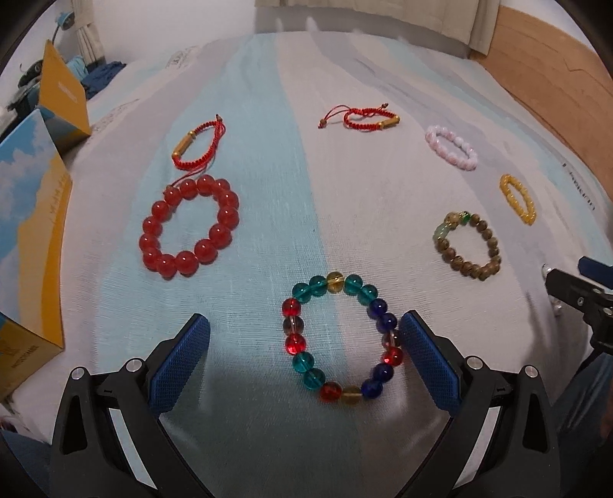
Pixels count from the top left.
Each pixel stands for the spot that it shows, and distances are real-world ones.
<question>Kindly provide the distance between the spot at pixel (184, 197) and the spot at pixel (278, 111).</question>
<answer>~15.2 cm</answer>
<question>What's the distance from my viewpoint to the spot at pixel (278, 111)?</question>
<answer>~23.0 cm</answer>
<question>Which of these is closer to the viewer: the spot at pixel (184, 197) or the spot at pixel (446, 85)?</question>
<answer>The spot at pixel (184, 197)</answer>
